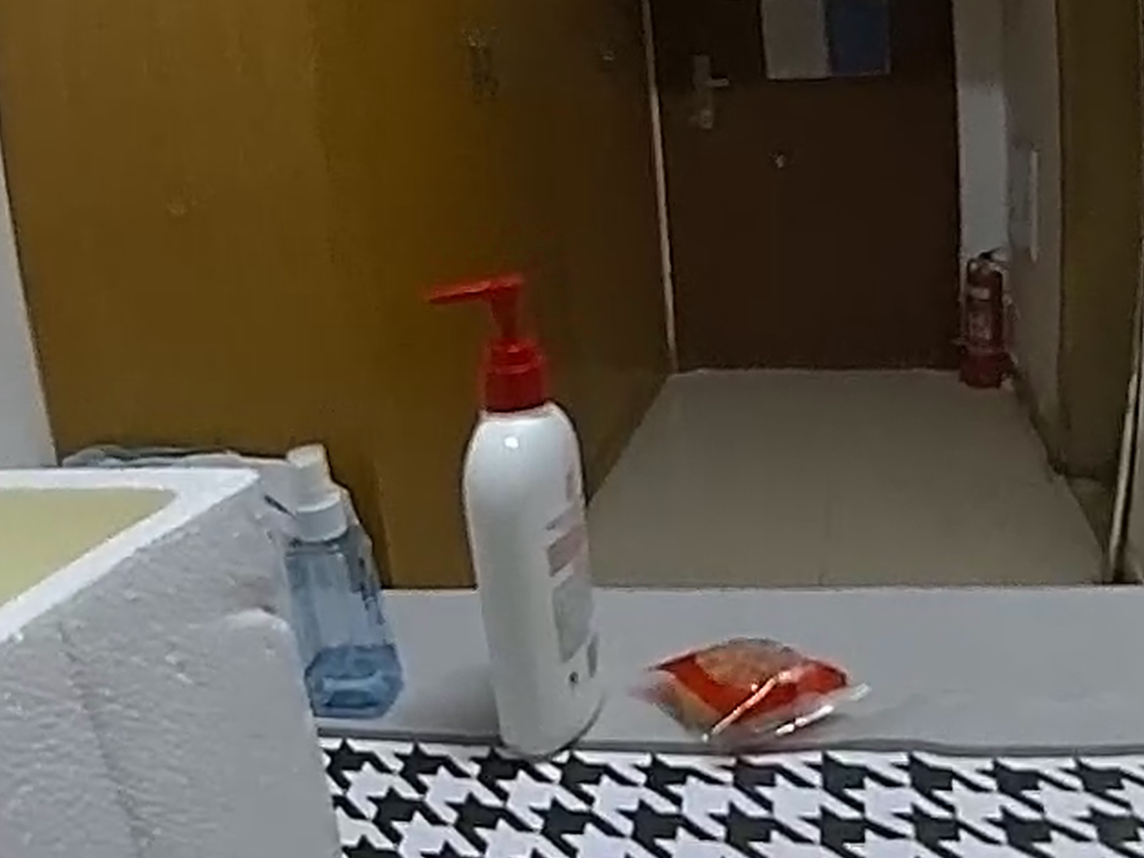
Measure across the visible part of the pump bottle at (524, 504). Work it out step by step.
True size ≈ 19.9 cm
Opposite edges: (495, 277), (557, 751)
Size in the image = sqrt((557 - 495)^2 + (751 - 277)^2) = 478 px
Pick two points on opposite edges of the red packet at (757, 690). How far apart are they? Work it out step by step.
True size ≈ 7.9 cm
Opposite edges: (668, 711), (846, 670)
Size in the image = sqrt((846 - 668)^2 + (711 - 670)^2) = 183 px
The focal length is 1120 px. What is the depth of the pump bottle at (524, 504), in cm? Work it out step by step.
Distance from the camera = focal length * true size / size in the image = 1120 * 19.9 / 478 = 46.6 cm
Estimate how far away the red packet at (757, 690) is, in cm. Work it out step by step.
Distance from the camera = focal length * true size / size in the image = 1120 * 7.9 / 183 = 48.3 cm
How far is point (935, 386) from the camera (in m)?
3.66
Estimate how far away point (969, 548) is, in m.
2.46
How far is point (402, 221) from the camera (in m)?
1.68
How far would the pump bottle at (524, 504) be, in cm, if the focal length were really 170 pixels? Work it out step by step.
Distance from the camera = focal length * true size / size in the image = 170 * 19.9 / 478 = 7.1 cm
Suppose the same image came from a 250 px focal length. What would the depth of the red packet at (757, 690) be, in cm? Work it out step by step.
Distance from the camera = focal length * true size / size in the image = 250 * 7.9 / 183 = 10.8 cm
